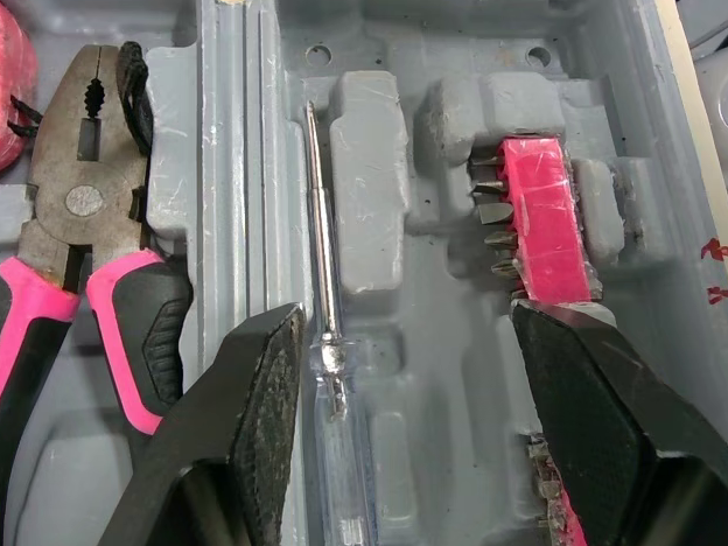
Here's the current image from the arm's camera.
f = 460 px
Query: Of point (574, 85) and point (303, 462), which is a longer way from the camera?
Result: Between point (574, 85) and point (303, 462), the more distant from the lens is point (574, 85).
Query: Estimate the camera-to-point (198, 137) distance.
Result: The depth of point (198, 137) is 11.6cm.
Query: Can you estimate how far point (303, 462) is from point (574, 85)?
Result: The vector from point (574, 85) to point (303, 462) has a length of 12.8cm.
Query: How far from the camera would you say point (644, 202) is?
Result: The camera is separated from point (644, 202) by 12.3cm.
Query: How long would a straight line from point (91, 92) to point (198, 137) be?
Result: As the crow flies, point (91, 92) to point (198, 137) is 2.8cm.
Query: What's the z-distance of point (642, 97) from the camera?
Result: The distance from the camera to point (642, 97) is 13.0cm.
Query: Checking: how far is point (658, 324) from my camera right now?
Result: Point (658, 324) has a depth from the camera of 12.0cm.
